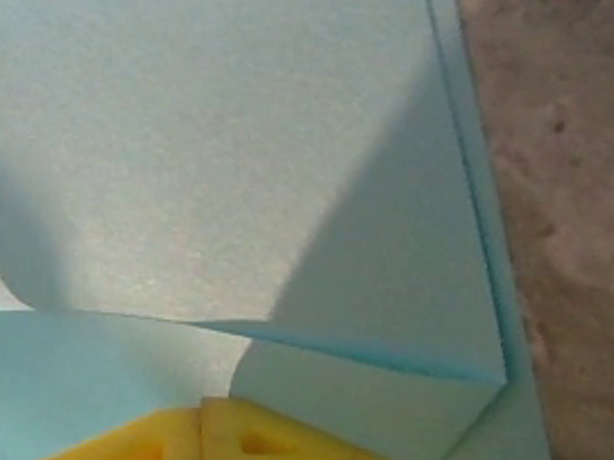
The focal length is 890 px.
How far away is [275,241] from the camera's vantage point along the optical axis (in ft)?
0.26

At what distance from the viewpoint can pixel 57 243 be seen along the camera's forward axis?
0.11m

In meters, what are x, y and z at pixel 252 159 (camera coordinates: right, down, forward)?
(-0.005, -0.006, 0.078)

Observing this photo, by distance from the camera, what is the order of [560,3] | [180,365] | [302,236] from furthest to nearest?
[180,365]
[302,236]
[560,3]

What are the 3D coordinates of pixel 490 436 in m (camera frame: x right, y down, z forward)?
(0.014, 0.015, 0.071)

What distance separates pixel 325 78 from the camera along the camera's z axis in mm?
68

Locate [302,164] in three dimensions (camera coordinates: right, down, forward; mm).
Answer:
(0, -5, 74)

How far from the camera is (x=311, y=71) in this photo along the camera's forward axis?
0.07 meters

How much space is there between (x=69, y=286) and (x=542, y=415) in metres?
0.07

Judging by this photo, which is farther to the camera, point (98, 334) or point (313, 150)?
point (98, 334)

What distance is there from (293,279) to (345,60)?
0.02 meters

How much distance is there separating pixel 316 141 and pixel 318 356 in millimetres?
21

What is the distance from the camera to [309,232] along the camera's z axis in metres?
0.08

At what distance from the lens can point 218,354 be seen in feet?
0.30

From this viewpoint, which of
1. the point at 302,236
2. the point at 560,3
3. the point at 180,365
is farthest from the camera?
the point at 180,365

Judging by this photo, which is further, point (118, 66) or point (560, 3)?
point (118, 66)

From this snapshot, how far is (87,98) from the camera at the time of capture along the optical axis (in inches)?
3.67

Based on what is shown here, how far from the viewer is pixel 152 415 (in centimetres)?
8.9

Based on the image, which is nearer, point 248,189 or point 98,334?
point 248,189

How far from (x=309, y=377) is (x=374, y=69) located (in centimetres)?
3.2

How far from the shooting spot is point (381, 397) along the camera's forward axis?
78mm

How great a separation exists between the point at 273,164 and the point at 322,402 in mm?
23
